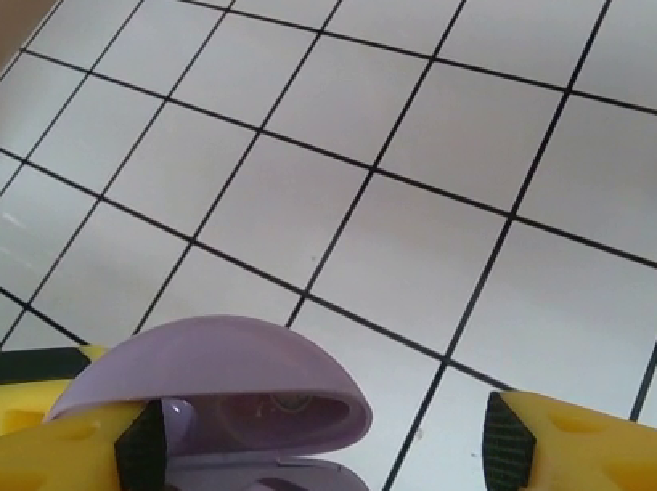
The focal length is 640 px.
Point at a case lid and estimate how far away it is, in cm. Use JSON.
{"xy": [244, 384], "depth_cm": 8.6}
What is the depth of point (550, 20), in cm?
45.7
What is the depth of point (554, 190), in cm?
39.8
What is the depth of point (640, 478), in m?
0.069
